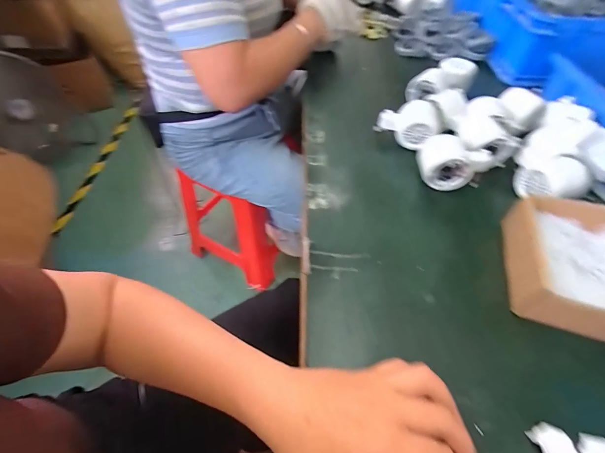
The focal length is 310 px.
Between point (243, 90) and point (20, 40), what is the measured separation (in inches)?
64.66

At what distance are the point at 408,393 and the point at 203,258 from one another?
110.2cm

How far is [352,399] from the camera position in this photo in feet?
0.709

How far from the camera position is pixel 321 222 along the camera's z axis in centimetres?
37.1

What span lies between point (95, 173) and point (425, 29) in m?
1.451

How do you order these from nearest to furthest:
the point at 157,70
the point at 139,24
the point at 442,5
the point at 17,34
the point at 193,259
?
the point at 139,24 → the point at 157,70 → the point at 442,5 → the point at 193,259 → the point at 17,34

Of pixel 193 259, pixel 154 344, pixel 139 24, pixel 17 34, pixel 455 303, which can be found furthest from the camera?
pixel 17 34

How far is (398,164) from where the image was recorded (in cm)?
46.4

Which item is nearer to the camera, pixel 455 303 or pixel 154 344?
pixel 154 344

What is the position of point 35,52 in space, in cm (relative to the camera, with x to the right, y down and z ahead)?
(-126.2, -82.0, 145.7)

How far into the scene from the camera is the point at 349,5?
1.878ft

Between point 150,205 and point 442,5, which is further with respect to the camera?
point 150,205

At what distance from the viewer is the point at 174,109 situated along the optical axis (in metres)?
0.663

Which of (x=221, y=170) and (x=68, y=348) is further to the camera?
(x=221, y=170)

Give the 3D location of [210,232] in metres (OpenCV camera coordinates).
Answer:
(-0.390, 0.026, 1.303)

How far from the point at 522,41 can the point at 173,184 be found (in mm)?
1395

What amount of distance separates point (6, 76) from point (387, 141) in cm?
155.4

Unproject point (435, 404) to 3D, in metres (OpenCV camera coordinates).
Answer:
(0.093, 0.125, 0.216)

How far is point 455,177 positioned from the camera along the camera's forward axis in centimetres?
41.0

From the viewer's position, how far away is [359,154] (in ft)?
1.482

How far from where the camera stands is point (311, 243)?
0.354 m

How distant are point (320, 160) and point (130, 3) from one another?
40.4 cm

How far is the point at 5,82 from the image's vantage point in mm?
1220
